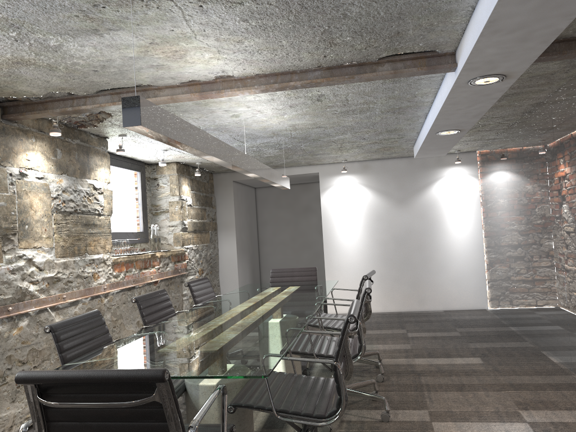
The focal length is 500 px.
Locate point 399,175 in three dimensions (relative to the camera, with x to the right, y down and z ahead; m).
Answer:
(1.56, -0.56, 6.99)

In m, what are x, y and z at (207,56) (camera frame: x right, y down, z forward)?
(-0.42, -0.84, 2.62)

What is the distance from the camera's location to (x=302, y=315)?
2920 millimetres

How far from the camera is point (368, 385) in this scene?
342 centimetres

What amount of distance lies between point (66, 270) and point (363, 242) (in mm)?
4261

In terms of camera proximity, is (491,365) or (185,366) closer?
(185,366)

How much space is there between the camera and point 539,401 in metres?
3.25

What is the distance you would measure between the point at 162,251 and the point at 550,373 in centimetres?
388

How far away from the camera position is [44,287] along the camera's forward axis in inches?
140

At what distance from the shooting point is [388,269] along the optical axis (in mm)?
6984

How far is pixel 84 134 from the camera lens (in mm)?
4169

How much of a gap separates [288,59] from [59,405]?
2024mm

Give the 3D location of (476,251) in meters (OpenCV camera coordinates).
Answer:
(2.56, 0.49, 6.78)

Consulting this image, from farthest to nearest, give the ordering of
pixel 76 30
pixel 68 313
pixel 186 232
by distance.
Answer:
pixel 186 232 > pixel 68 313 > pixel 76 30

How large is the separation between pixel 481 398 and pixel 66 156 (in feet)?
11.6

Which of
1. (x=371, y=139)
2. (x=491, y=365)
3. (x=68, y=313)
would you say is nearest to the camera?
(x=68, y=313)

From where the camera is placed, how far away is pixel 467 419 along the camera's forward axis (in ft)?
9.92

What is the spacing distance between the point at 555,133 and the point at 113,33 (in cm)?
326

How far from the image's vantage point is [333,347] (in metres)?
3.23

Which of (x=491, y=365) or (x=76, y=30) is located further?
(x=491, y=365)

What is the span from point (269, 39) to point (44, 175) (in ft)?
7.04

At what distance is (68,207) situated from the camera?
3864mm

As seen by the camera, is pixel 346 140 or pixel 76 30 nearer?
pixel 76 30
